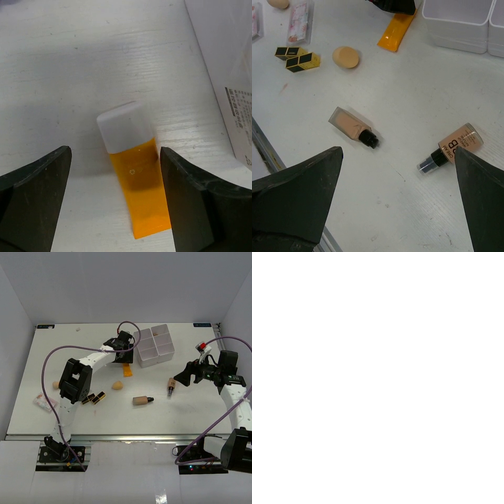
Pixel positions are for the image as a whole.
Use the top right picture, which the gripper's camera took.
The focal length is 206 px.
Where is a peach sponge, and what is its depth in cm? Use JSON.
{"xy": [346, 56], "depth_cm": 38.3}
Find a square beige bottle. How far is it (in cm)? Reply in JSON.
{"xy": [349, 124], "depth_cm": 34.5}
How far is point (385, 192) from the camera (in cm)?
32.7
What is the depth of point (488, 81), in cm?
31.1
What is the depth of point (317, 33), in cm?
46.7
